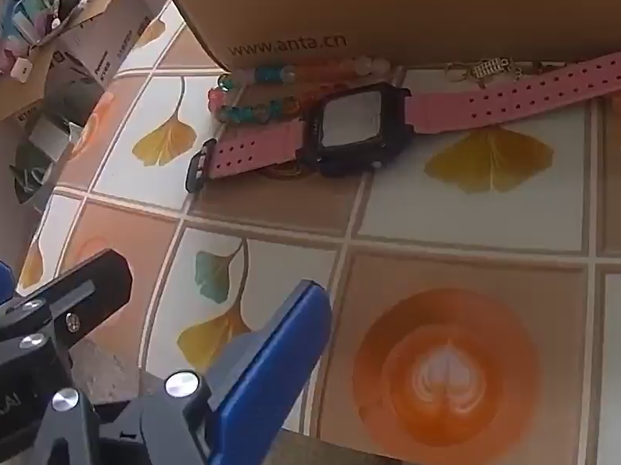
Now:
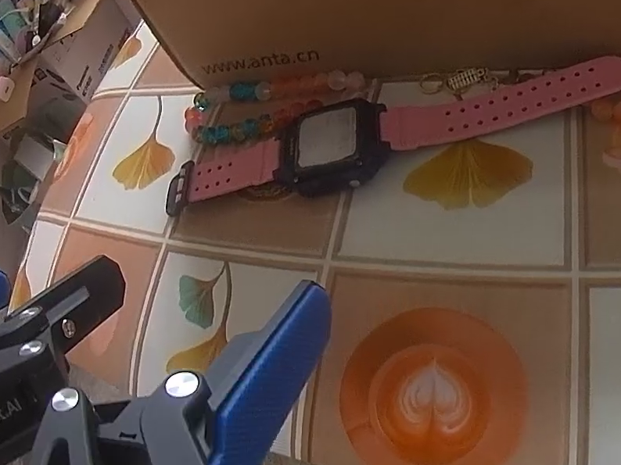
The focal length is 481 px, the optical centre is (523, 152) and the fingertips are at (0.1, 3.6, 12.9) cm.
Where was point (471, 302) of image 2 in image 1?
[488, 284]
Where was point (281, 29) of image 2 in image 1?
[309, 13]
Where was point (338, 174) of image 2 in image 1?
[360, 155]
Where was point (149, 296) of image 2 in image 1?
[164, 271]
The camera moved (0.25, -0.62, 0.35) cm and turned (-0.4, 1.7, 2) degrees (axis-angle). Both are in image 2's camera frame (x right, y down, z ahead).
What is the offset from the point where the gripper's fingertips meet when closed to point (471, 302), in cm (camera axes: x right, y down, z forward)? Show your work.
Same point in image 1: (488, 284)
Lens distortion: too large to triangulate
Depth by eye ≈ 15.5 cm
Right of the camera ≈ -1.7 cm
Down from the camera ≈ 5.0 cm
From the fingertips = (right, down, depth) - fingertips = (-1.7, 5.0, 15.5) - (0.1, 3.6, 12.9) = (-1.8, 1.4, 2.6) cm
Between the fingers? no
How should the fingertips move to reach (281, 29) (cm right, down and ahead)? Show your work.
Same point in image 1: (309, 13)
Lens distortion: too large to triangulate
Depth by eye ≈ 19.8 cm
Right of the camera ≈ -11.2 cm
Down from the camera ≈ -5.7 cm
From the fingertips = (right, down, depth) - fingertips = (-11.2, -5.7, 19.8) - (0.1, 3.6, 12.9) = (-11.3, -9.3, 6.9) cm
Between the fingers? no
